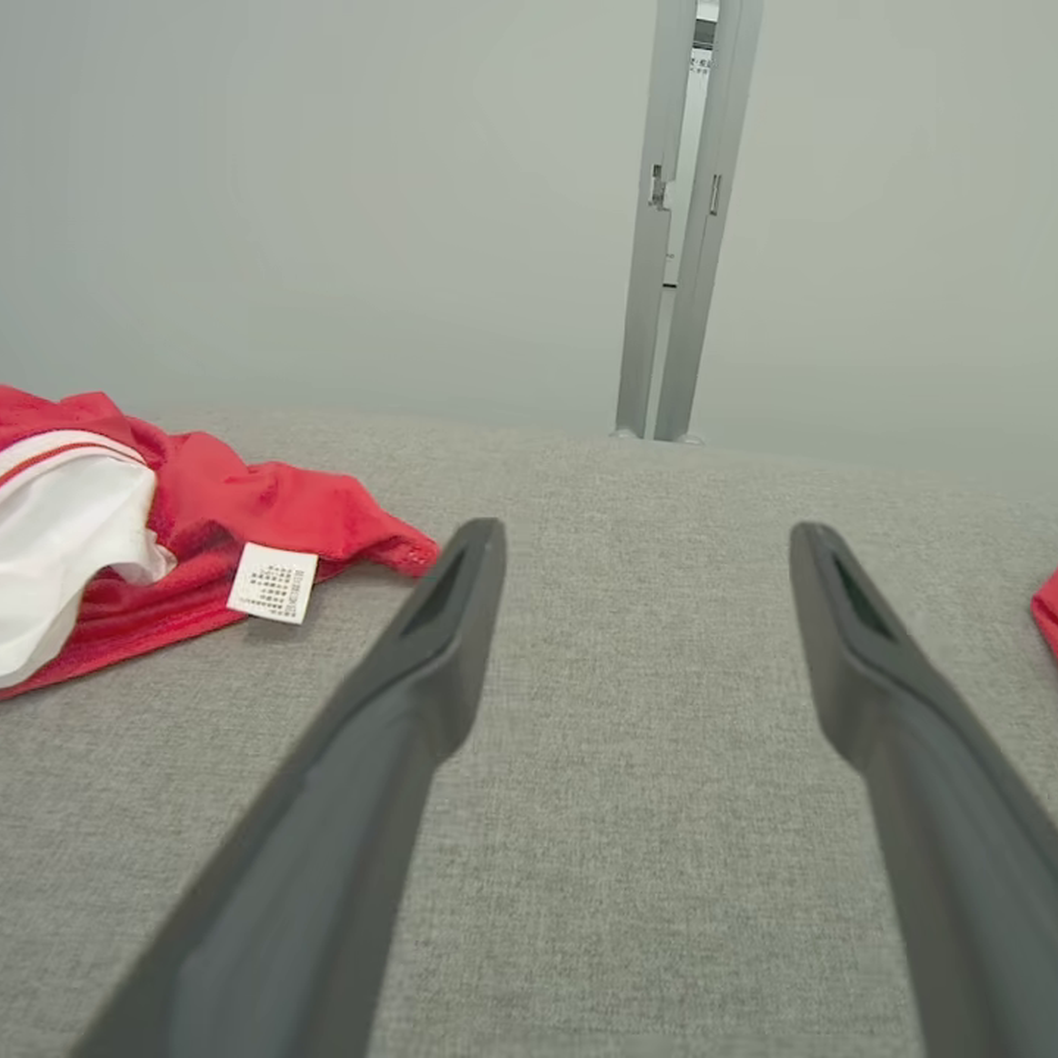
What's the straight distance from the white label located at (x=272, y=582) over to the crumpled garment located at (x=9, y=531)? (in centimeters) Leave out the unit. 10.5
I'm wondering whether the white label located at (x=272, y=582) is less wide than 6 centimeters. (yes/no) Yes
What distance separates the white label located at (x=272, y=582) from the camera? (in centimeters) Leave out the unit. 26.5
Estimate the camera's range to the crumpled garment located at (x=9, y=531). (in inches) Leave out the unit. 10.5
